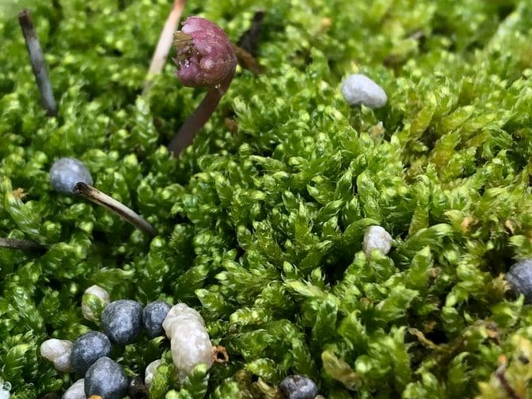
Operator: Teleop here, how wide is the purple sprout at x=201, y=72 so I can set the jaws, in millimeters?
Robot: Roughly 4 millimeters.
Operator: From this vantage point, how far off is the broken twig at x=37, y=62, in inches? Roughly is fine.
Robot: It's roughly 4 inches from the lens.
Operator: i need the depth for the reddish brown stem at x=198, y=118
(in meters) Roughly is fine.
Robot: Estimated at 0.09 meters.
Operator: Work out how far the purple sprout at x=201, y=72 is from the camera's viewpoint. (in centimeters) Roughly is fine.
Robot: Its depth is about 8 centimeters.
